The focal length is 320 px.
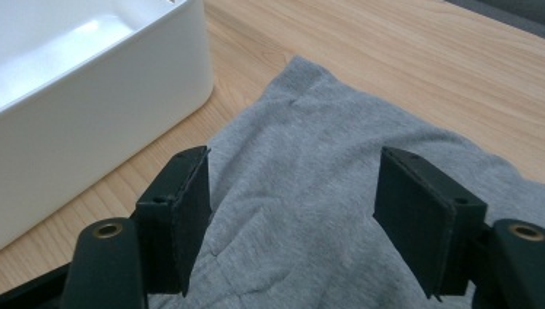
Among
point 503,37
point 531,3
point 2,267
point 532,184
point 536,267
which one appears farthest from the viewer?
point 531,3

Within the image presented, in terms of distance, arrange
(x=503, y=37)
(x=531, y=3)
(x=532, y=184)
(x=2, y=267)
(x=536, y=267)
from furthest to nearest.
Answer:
(x=531, y=3), (x=503, y=37), (x=2, y=267), (x=532, y=184), (x=536, y=267)

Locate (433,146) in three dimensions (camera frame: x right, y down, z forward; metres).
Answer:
(0.091, -0.005, 0.181)

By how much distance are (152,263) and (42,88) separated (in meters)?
0.121

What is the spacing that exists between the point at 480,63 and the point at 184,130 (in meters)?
0.260

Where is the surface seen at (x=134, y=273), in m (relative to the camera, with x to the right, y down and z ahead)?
(-0.024, 0.021, 0.055)

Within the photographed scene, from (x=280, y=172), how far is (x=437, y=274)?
116mm

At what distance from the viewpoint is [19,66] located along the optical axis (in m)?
0.289

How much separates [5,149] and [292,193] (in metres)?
0.147

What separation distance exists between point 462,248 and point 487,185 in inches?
4.15

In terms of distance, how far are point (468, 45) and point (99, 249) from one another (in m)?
0.336

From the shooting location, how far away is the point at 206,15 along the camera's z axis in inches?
12.94

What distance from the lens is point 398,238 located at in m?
0.095

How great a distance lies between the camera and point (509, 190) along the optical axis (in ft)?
0.513

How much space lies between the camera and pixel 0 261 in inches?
7.58

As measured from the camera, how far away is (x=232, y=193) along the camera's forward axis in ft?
0.541

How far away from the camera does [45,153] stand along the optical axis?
0.170 m

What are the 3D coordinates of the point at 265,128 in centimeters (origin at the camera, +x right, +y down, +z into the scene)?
(-0.4, -1.6, 20.2)

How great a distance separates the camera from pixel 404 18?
1.039 ft

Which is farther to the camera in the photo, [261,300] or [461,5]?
[461,5]

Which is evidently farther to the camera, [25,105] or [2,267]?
[2,267]

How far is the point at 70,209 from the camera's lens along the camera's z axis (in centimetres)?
21.1

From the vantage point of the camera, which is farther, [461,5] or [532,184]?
[461,5]
